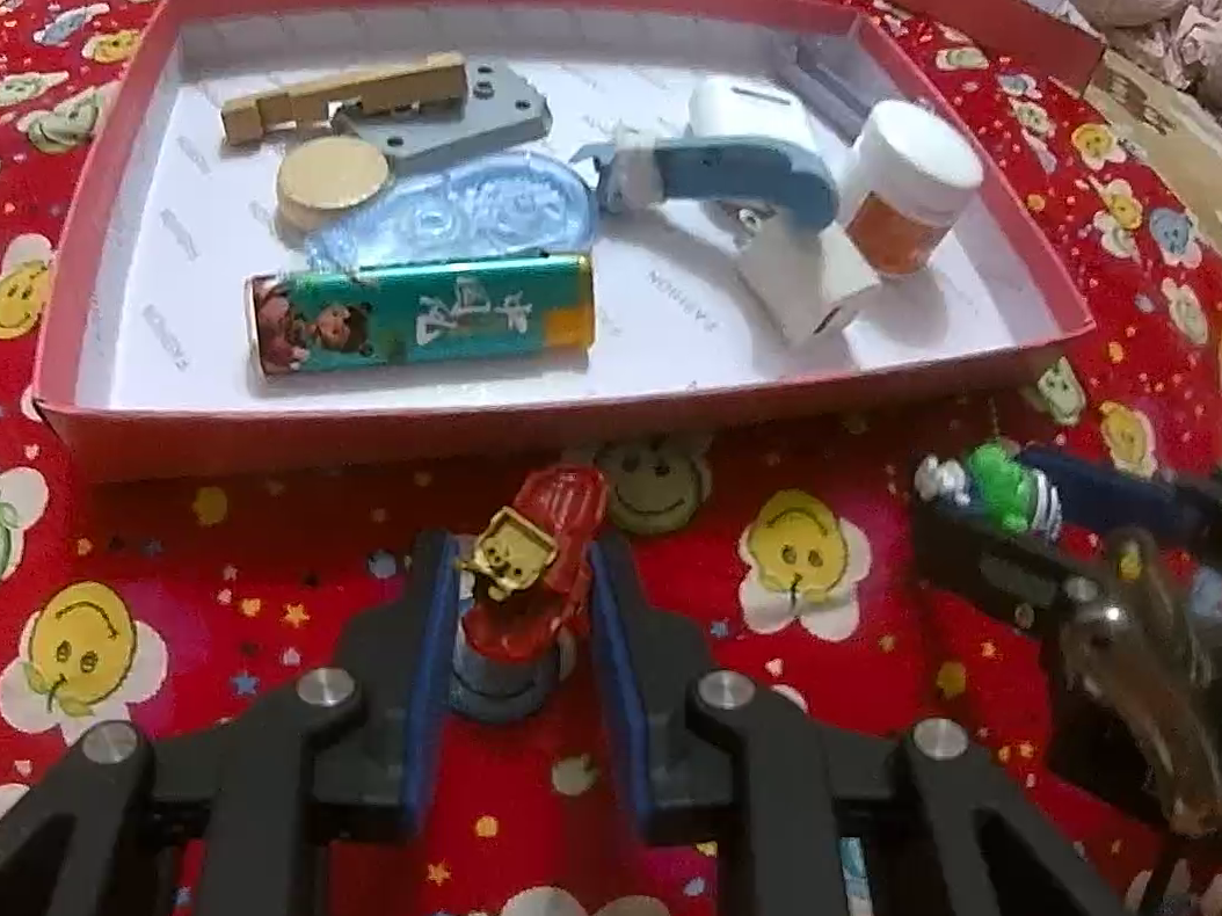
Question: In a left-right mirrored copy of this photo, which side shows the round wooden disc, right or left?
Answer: right

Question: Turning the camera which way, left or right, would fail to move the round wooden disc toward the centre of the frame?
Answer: right

